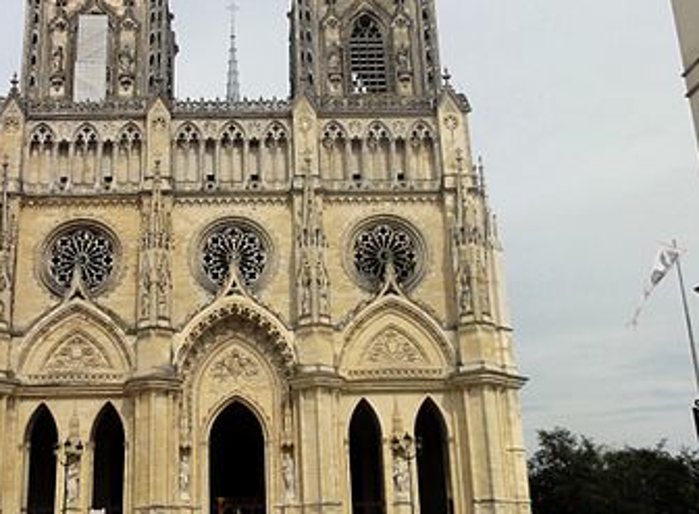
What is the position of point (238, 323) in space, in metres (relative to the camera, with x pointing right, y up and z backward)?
(-5.65, -3.33, -46.39)

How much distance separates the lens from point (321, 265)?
46126 millimetres

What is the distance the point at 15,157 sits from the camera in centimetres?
4624

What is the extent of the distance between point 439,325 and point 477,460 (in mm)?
6679

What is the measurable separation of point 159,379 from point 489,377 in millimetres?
15631

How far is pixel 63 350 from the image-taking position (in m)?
44.8

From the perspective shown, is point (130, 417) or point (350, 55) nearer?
point (130, 417)

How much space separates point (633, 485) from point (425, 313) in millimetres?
27283

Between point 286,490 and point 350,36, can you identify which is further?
point 350,36

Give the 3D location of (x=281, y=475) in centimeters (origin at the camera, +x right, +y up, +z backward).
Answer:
(-328, -1029, -4439)

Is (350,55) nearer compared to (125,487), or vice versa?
(125,487)

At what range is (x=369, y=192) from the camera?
4880cm

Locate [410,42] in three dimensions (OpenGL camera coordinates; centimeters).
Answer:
(350, 1240, -5301)

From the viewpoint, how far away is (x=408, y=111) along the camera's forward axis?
5026cm

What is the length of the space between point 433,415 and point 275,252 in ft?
37.8

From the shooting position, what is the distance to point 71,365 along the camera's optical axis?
44.6 metres

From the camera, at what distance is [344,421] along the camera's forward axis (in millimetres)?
45103

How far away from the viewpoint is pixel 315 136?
160 feet

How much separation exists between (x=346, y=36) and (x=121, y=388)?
23786 millimetres

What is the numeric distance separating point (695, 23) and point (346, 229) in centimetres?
3131

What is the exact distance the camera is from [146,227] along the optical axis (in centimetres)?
4590
